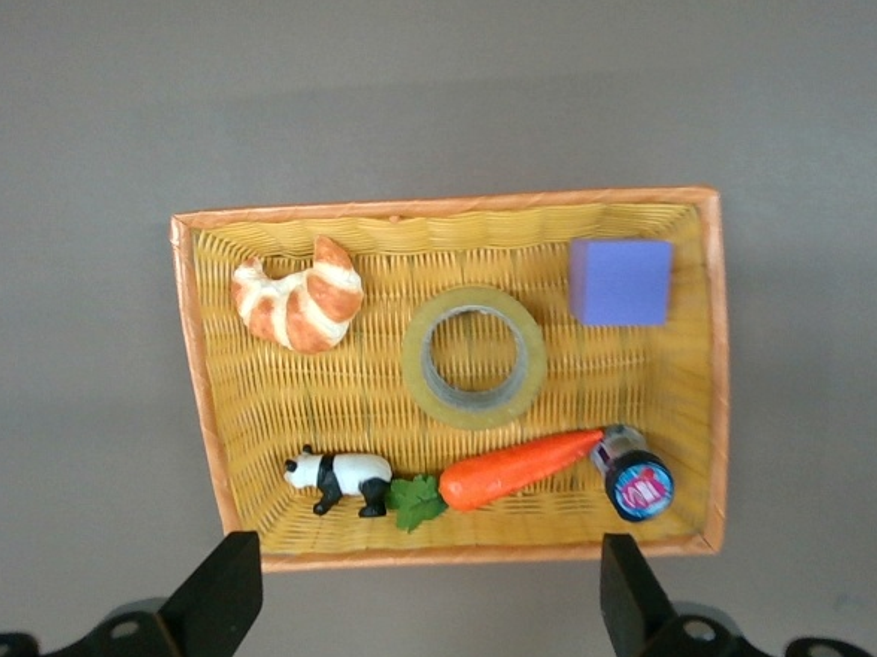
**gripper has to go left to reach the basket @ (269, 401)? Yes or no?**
Yes

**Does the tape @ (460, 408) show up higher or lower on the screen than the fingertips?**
Higher

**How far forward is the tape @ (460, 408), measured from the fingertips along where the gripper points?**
28.4 cm

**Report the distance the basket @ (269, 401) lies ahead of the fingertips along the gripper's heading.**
32.8 cm

